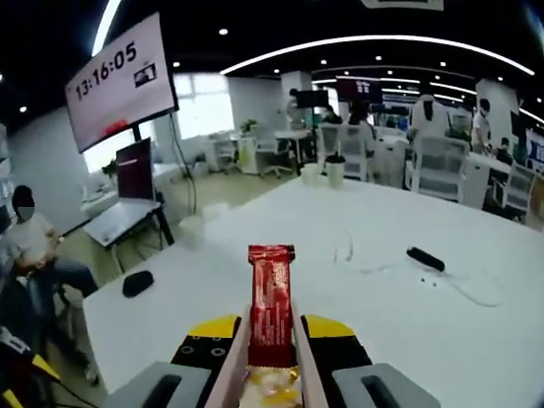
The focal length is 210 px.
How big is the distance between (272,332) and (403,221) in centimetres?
66.4

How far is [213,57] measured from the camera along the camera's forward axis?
3610 millimetres

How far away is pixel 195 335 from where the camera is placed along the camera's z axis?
7.4 cm

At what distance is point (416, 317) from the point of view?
0.283 meters

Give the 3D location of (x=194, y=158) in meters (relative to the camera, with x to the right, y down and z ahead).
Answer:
(-1.834, -1.116, 4.682)

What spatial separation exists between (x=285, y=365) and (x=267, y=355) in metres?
0.013

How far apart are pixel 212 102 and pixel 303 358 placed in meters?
5.545

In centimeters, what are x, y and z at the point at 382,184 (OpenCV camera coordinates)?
(137.1, -25.9, 233.6)

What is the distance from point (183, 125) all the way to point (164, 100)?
4.481 meters

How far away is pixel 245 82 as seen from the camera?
16.932 ft

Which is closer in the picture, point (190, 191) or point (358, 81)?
point (358, 81)

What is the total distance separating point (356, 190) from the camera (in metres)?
0.878

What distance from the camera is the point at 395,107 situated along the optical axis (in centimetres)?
469.0

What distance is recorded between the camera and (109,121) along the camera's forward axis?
53.8 centimetres

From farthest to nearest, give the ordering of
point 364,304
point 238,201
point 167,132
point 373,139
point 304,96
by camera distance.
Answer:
point 167,132 > point 304,96 > point 238,201 > point 373,139 > point 364,304

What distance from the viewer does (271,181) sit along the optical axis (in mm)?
3599

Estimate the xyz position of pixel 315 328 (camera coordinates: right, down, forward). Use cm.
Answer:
(2.1, 5.8, 8.3)

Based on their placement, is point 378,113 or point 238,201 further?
point 378,113

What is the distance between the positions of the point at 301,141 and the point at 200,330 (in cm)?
399.9

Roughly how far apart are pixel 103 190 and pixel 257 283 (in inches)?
90.60

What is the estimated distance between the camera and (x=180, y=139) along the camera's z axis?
4351 millimetres

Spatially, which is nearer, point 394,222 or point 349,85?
point 394,222

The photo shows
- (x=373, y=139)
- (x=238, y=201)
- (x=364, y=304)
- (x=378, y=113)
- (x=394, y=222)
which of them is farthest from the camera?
(x=378, y=113)
